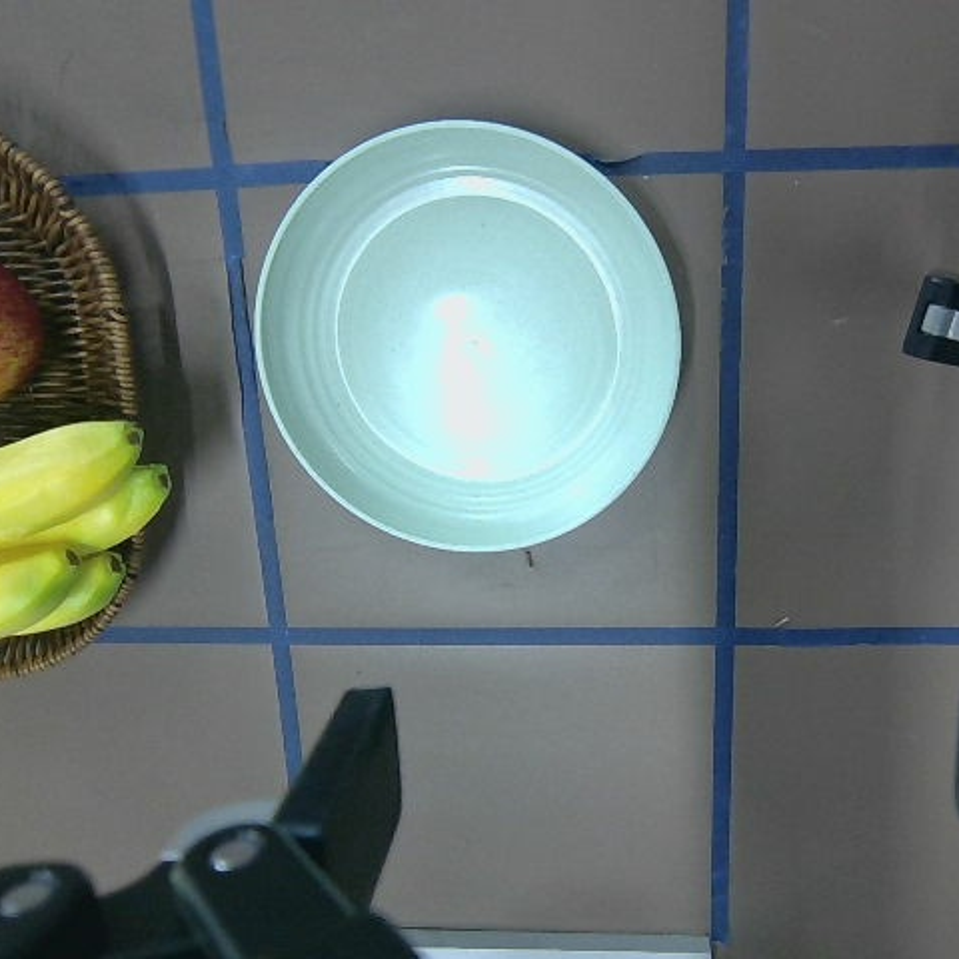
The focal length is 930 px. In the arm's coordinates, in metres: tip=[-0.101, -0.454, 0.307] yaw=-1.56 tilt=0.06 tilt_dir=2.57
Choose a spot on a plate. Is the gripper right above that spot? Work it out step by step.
Plate: pixel (470, 338)
Going straight down, the gripper lands at: (666, 405)
Gap right in the picture ≈ -0.093 m
Gap up in the picture ≈ 0.031 m
Picture right, in the arm's axes = (cos(yaw), sin(yaw)) = (cos(-1.56), sin(-1.56)) = (0.011, -1.000)
Picture up, in the arm's axes = (-sin(yaw), cos(yaw)) = (1.000, 0.011)
Move = gap right × picture right + gap up × picture up = -0.093 × (0.011, -1.000) + 0.031 × (1.000, 0.011) = (0.030, 0.093) m
Target = tip + move = (-0.101, -0.454) + (0.030, 0.093) = (-0.071, -0.361) m
Distance to move = √(0.030² + 0.093²) = 0.098 m
Lined up (within 0.02 m)? 0.098 ≥ 0.02, so no
